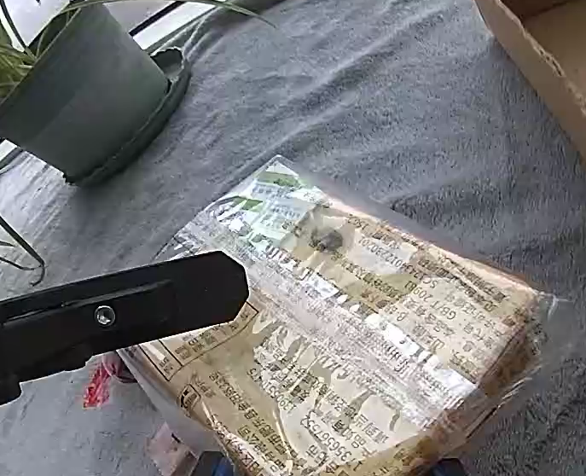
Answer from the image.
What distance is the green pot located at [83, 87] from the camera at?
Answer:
35.9 cm
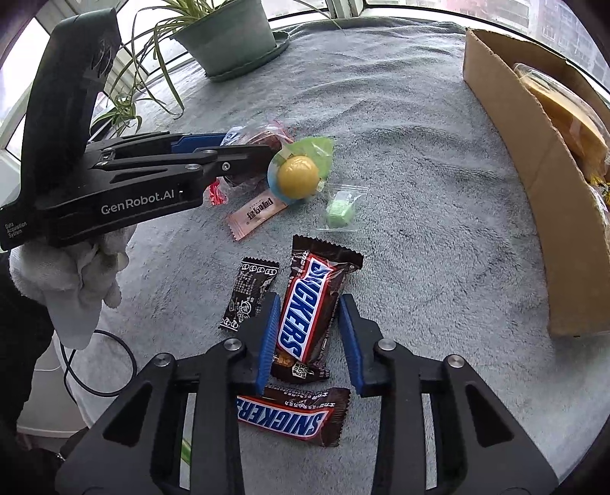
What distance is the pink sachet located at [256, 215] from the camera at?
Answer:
15.8 cm
